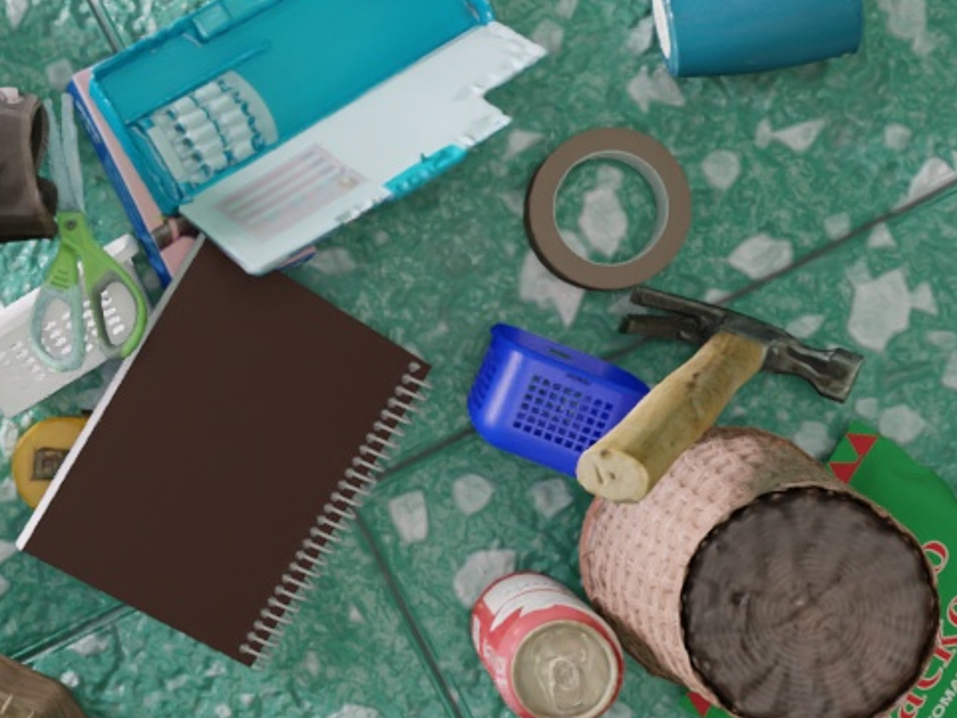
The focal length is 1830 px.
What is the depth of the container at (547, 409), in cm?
103.5
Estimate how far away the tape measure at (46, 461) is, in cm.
108.6
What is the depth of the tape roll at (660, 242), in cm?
106.9
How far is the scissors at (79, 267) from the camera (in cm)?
101.8
